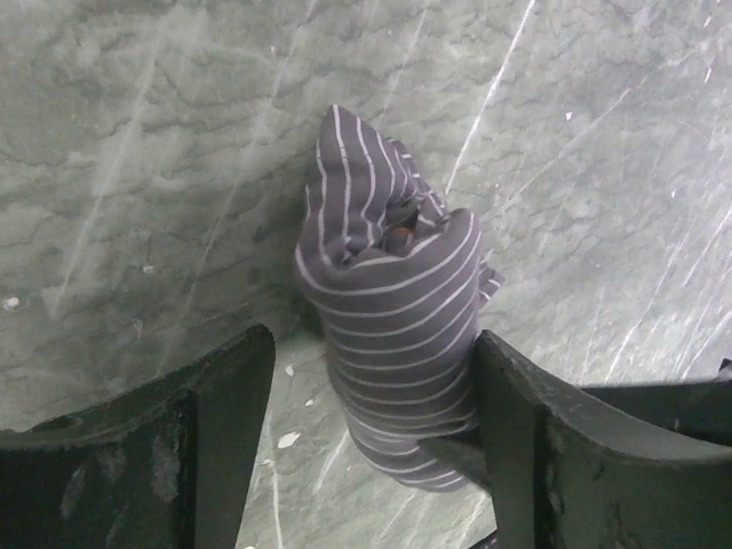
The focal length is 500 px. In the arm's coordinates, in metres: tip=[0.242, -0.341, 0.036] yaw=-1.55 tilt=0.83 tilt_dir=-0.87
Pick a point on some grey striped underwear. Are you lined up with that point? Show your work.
Grey striped underwear: pixel (398, 285)
Where the gripper would land if it went straight down: (371, 335)
Offset right in the image ≈ -0.007 m, ignoring height (the point only appears right of the landing spot because of the viewpoint)
Offset up in the image ≈ 0.026 m
Image right, in the arm's axes = (cos(yaw), sin(yaw)) = (cos(-1.55), sin(-1.55)) = (0.021, -1.000)
Image up, in the arm's axes = (-sin(yaw), cos(yaw)) = (1.000, 0.021)
Move = offset right × image right + offset up × image up = -0.007 × (0.021, -1.000) + 0.026 × (1.000, 0.021) = (0.026, 0.008) m
New position = tip + move = (0.242, -0.341) + (0.026, 0.008) = (0.268, -0.333) m
Distance to move = √(0.026² + 0.008²) = 0.027 m
Lined up (within 0.02 m)? 0.027 ≥ 0.02, so no
